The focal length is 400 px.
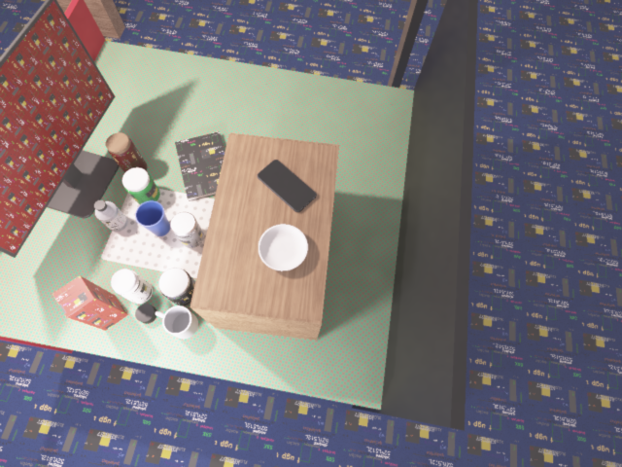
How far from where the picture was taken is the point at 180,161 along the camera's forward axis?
4.327 feet

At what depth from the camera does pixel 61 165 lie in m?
1.18

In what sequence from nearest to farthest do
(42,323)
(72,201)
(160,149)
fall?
(42,323) → (72,201) → (160,149)

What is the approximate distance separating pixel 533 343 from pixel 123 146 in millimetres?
1780

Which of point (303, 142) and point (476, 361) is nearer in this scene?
point (303, 142)

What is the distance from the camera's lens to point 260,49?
2.35 metres

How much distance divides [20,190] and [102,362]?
2.947 feet

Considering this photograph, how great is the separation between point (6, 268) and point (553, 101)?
8.664 feet

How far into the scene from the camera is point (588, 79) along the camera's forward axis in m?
2.33

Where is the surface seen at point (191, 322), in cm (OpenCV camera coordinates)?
(-31.7, 23.7, 107.4)

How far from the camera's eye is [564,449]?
160.3 centimetres

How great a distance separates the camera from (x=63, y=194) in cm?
127.3

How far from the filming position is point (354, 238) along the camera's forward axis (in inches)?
49.40

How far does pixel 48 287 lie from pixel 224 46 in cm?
173.5

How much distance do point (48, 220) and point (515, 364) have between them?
185.3 cm

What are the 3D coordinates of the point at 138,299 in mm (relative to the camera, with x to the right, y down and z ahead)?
(-477, 181, 1115)

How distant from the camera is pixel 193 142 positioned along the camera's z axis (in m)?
1.35

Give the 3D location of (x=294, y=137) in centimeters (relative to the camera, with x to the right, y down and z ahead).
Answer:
(-5.5, -33.0, 139.0)

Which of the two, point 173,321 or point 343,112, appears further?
point 343,112

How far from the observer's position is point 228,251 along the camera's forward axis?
3.073 ft

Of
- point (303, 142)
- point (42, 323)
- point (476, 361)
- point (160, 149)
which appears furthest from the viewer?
point (476, 361)

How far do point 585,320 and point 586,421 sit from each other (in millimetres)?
423

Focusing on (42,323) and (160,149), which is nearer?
(42,323)
